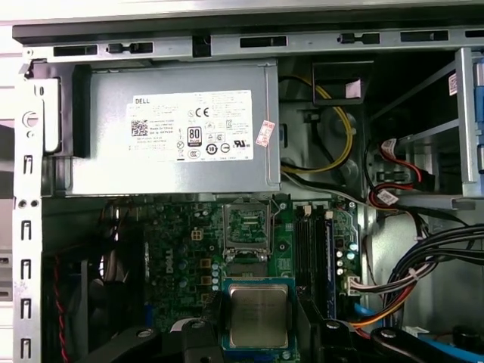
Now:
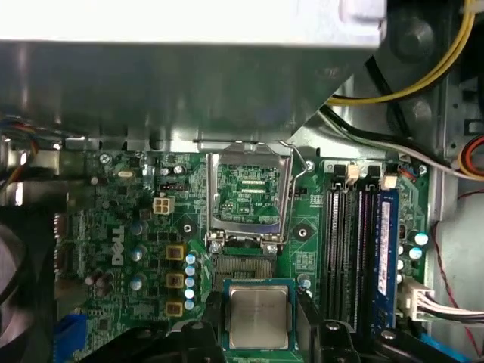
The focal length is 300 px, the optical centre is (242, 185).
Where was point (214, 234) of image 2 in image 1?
[228, 250]
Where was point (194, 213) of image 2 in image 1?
[215, 238]
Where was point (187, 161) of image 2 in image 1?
[210, 207]
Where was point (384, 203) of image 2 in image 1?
[327, 227]
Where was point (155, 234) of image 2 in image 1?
[192, 252]
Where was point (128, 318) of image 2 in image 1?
[177, 306]
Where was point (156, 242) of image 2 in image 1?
[193, 257]
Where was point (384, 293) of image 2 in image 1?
[330, 280]
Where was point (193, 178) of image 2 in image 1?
[213, 217]
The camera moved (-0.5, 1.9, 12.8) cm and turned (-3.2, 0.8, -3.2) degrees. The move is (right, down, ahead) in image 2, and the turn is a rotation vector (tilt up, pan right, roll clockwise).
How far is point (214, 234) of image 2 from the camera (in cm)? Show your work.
Match in image 1: (228, 250)
Lens distortion: small
Corrected for the turn = (228, 250) rotated by (3.2, -0.8, 3.2) degrees = (221, 232)
Parallax in x = 221 - 214 = 7 px, too small to triangulate
Depth ~ 19.3 cm
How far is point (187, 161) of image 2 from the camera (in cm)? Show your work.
Match in image 1: (210, 207)
Lens distortion: small
Corrected for the turn = (210, 207) rotated by (3.2, -0.8, 3.2) degrees = (205, 188)
Parallax in y = 188 - 161 = 27 px
Pixels from centre = 188 - 185 = 3 px
Depth = (focal length * move down - pixels from centre * move ahead) / parallax = (300 * 1.9 - 3 * 12.8) / 27 = (570 - 38.4) / 27 = 531.6 / 27 = 19.7 cm
